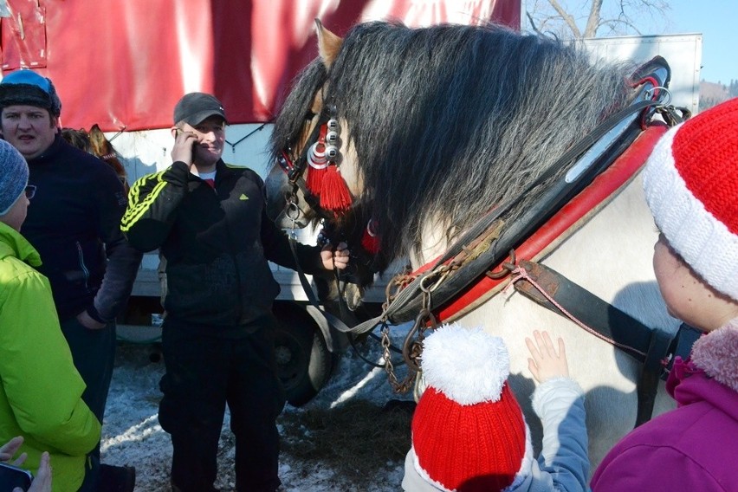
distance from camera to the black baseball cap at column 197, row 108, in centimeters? roughly 249.2 centimeters
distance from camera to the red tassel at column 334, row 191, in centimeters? roughly 217.6 centimeters
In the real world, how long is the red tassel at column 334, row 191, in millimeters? roughly 137 millimeters
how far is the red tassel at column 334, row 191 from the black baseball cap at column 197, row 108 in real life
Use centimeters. roughly 63.7 centimeters
